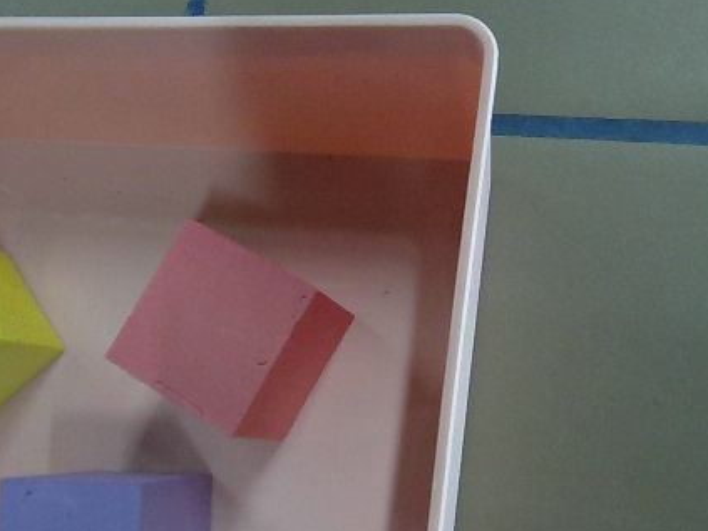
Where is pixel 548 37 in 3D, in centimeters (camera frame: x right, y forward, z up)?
(8.6, 34.6, 10.1)

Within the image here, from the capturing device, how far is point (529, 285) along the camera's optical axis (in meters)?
0.323

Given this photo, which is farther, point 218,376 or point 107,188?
point 107,188

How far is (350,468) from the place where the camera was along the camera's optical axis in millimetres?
323

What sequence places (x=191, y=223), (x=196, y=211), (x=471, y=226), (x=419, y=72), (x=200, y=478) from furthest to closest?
(x=196, y=211), (x=200, y=478), (x=191, y=223), (x=419, y=72), (x=471, y=226)

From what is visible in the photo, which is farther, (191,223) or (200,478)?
(200,478)

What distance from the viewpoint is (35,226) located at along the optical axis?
1.272 ft

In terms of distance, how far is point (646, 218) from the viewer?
0.318 metres

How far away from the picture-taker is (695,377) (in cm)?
30.0

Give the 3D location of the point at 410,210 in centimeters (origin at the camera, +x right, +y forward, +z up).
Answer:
(2.5, 34.1, 2.4)

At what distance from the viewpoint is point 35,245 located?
38.6 cm

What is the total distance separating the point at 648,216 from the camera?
1.043 feet

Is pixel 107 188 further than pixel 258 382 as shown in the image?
Yes

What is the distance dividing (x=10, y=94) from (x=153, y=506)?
19.3cm

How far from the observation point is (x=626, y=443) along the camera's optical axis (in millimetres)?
301

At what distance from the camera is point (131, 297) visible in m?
0.366

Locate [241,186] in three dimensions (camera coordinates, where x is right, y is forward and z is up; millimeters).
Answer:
(-52, 365, 37)

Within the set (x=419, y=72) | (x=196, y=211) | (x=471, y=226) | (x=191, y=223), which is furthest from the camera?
(x=196, y=211)

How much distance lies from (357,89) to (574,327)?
0.130m

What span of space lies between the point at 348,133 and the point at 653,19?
0.141m

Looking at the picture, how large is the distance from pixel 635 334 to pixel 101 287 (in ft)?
0.796

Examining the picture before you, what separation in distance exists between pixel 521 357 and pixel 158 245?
176 mm

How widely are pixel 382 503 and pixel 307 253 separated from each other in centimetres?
11.4
